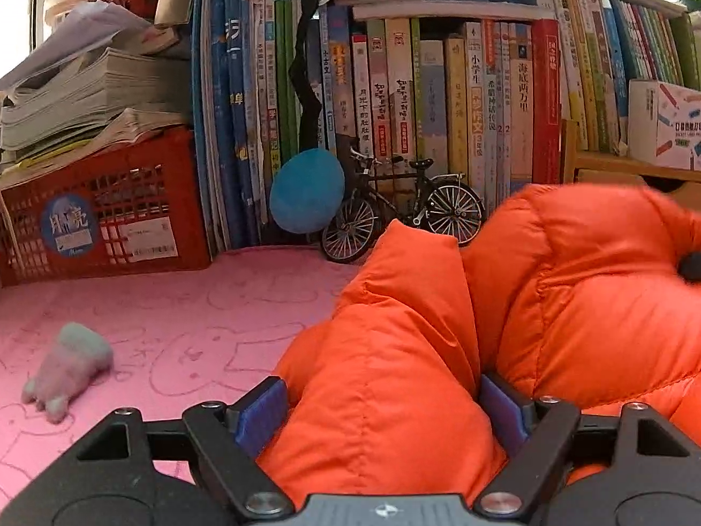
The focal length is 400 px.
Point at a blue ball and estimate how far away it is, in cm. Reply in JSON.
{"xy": [307, 190], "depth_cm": 33.4}
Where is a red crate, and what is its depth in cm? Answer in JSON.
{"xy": [111, 212], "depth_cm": 34.2}
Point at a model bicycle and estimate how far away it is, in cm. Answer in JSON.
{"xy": [444, 207], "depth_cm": 37.9}
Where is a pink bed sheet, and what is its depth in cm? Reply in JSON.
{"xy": [191, 338], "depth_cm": 25.7}
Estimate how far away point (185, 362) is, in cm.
23.2
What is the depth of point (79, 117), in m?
0.247
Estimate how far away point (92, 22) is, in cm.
22.1
